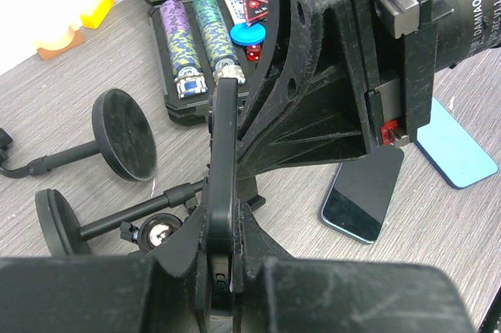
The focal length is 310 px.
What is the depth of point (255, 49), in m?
0.426
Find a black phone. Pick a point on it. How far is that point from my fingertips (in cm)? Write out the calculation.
Where the fingertips would meet: pixel (218, 207), depth ≈ 14.9 cm
Black phone: pixel (358, 197), depth ≈ 37.6 cm
Ahead = object depth − fingertip depth = 37.6 − 14.9 = 22.7 cm
Right of the fingertips ≈ 16.9 cm
Down from the fingertips ≈ 1.5 cm
Total distance = √(ahead² + right² + down²) = √(22.7² + 16.9² + 1.5²) = 28.3 cm
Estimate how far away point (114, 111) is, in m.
0.343
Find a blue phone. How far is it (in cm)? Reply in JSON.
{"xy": [465, 165], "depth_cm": 39.6}
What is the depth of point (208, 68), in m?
0.416
